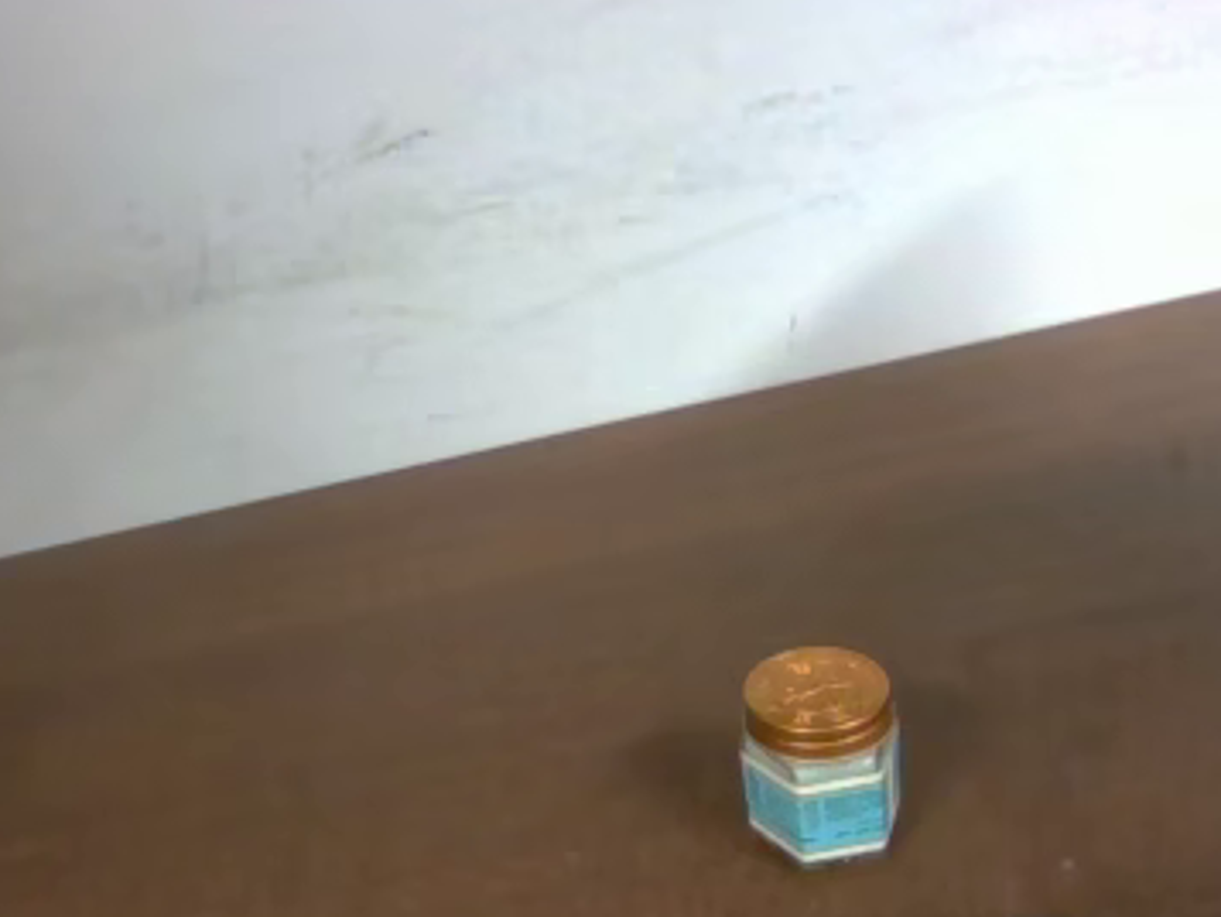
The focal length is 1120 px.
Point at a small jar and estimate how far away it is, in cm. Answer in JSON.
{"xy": [822, 778], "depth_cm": 30.0}
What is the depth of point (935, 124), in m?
0.547
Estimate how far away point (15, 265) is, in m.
0.577
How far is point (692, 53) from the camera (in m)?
0.530
